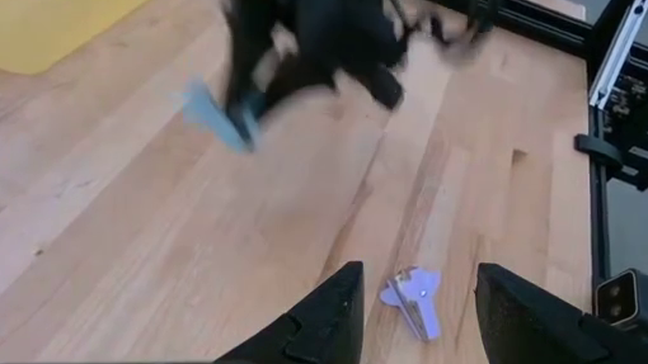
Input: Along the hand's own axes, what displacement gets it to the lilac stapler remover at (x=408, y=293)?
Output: 0.010 meters to the right, 0.104 meters down and 0.155 meters forward.
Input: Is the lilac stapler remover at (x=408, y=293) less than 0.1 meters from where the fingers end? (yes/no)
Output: No.
